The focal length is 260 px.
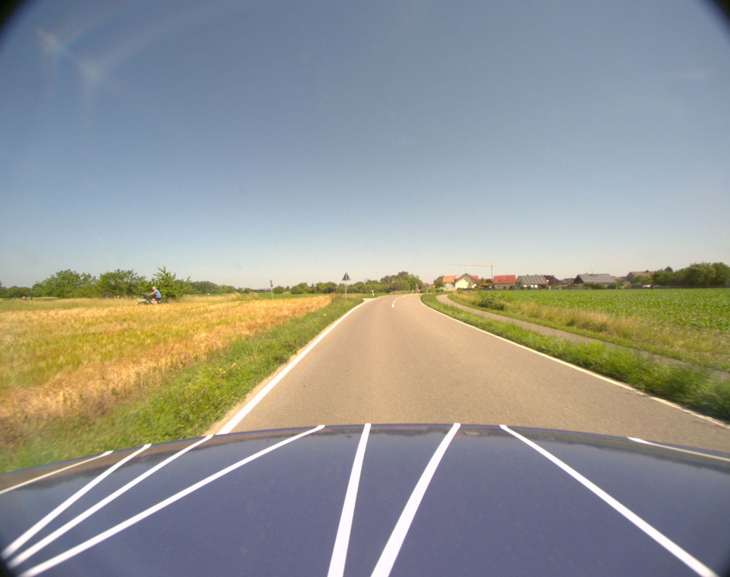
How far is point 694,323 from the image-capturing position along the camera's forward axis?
13632 mm

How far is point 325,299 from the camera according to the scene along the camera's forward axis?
71.4 ft

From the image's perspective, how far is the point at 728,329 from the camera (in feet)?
38.6

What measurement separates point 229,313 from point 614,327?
18.3 meters

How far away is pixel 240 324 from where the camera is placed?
35.6ft

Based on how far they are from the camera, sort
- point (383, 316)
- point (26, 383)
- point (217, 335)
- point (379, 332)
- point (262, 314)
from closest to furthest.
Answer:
point (26, 383) → point (217, 335) → point (379, 332) → point (262, 314) → point (383, 316)

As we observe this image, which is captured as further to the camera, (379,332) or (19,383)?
(379,332)

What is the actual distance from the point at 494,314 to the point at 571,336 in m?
7.44

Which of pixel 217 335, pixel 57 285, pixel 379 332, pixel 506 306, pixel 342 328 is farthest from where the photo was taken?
pixel 57 285

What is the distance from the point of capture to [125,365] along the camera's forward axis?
198 inches

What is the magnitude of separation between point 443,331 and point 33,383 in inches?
409

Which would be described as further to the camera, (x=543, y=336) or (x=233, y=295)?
(x=233, y=295)

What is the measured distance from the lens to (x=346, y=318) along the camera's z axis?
14103 mm

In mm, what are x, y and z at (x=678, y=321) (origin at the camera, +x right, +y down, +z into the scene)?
(17407, 1827, 14358)

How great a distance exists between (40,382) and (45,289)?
101 m

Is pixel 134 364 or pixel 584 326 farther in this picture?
pixel 584 326

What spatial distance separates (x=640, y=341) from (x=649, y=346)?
22.2 inches

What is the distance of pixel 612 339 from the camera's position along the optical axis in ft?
30.6

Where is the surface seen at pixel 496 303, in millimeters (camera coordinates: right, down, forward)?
(9839, 1114, 19589)

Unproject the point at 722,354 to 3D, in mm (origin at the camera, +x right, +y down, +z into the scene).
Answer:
(9487, 1757, 6831)

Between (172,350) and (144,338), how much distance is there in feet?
12.5

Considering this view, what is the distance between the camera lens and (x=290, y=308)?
16175 mm

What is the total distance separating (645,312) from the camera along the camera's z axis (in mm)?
19381
